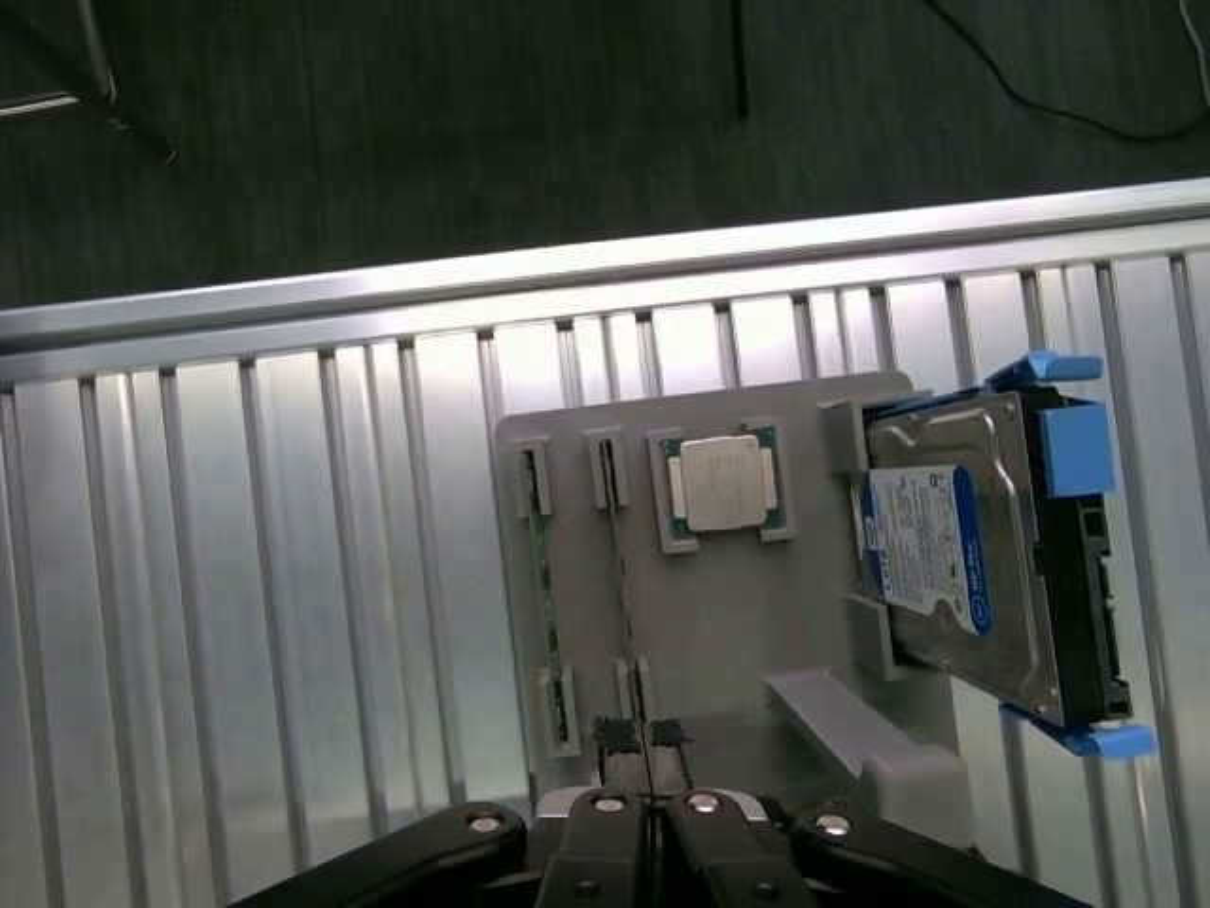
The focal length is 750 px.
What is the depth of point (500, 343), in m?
0.373
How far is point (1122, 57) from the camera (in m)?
1.306
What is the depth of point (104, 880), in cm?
35.8
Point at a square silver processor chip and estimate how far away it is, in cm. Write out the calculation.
Position in the image: (721, 471)
Endpoints: (673, 488), (765, 479)
Span in pixels = √((765 − 673)² + (488 − 479)²) = 92 px
Actual span ≈ 4.4 cm
Depth = focal length × actual span ÷ span in pixels = 750 × 4.4 ÷ 92 = 35.9 cm
